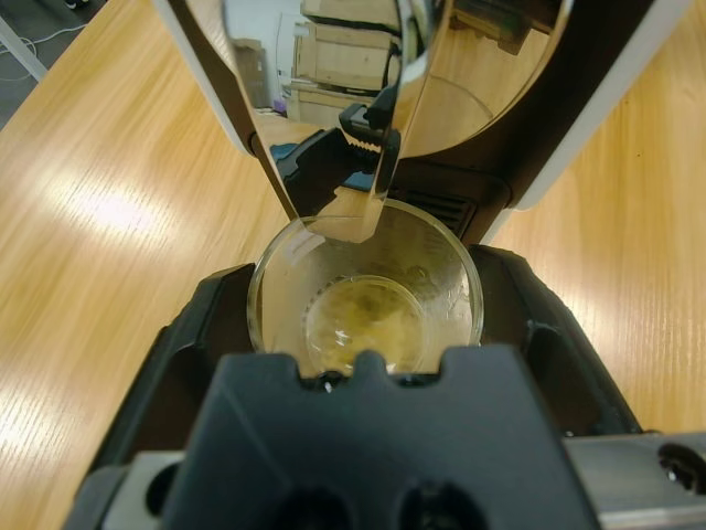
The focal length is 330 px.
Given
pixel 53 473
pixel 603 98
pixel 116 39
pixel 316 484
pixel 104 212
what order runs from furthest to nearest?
pixel 116 39, pixel 104 212, pixel 53 473, pixel 603 98, pixel 316 484

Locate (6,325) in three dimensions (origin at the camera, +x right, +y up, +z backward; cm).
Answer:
(-24.3, -2.7, -21.7)

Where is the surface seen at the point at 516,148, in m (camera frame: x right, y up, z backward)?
(0.038, 0.034, -0.080)

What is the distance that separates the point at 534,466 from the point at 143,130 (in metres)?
0.338

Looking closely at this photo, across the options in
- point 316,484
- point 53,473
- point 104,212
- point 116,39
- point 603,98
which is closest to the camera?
point 316,484

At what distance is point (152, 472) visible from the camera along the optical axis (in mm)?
50

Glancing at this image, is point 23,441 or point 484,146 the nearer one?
point 484,146

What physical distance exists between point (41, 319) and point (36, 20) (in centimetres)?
241.6

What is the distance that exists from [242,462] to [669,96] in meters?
0.388

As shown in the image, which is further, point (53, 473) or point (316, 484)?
point (53, 473)

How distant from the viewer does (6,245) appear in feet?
0.780

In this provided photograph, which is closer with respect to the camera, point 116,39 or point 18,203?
point 18,203

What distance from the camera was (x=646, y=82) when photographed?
264 mm

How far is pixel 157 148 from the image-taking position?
26.1 centimetres

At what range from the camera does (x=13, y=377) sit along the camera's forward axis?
0.205 metres

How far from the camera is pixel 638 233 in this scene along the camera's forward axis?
0.219 m

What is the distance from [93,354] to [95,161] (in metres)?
0.159

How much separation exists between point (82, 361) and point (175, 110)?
20.7 centimetres

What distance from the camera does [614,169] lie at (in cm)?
23.7

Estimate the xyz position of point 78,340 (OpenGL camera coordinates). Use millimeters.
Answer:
(-183, -35, -211)

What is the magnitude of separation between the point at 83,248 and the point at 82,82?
18.0cm

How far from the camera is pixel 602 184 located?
233 millimetres

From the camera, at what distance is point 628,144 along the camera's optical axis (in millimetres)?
244
